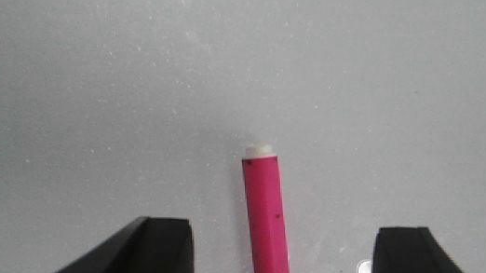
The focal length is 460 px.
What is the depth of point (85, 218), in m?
0.198
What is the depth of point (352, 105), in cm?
21.9
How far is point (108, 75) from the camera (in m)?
0.202
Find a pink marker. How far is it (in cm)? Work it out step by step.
Pixel: (260, 161)
Edge pixels: (254, 272), (288, 268)
Apparent size = √((288 - 254)² + (272 - 268)²) = 34 px
Real size ≈ 1.5 cm
Distance = focal length × real size / apparent size = 460 × 1.5 / 34 = 20.3 cm
